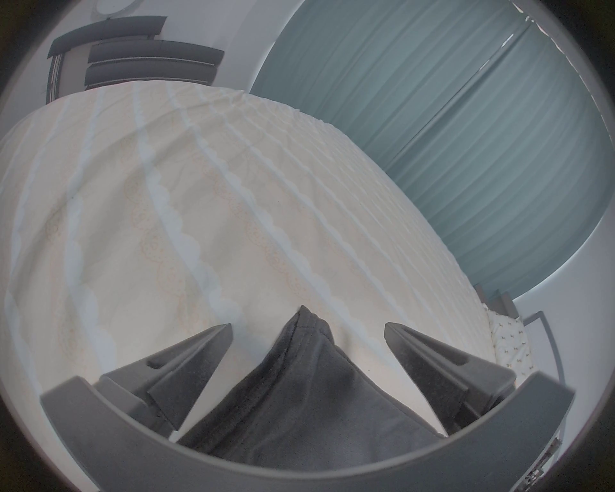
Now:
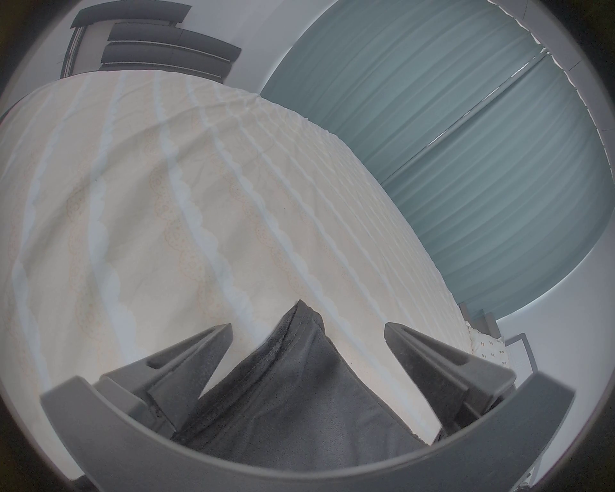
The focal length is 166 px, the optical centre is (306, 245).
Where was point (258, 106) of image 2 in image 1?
[245, 102]
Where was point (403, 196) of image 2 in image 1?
[409, 178]
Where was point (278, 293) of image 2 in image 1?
[276, 299]
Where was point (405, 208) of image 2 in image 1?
[411, 191]
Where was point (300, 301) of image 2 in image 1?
[302, 307]
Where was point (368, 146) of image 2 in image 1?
[366, 131]
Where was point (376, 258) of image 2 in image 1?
[387, 247]
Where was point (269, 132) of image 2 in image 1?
[258, 125]
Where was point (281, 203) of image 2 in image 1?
[275, 197]
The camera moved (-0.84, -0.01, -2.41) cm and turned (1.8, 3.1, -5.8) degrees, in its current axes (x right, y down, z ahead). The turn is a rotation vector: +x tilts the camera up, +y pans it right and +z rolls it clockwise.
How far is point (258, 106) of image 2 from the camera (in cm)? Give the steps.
In image 1: (245, 102)
Lens distortion: too large to triangulate
Depth by eye ~ 37.9 cm
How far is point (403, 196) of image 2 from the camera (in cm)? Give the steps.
In image 1: (409, 178)
Lens distortion: too large to triangulate
Depth by eye ~ 114.8 cm
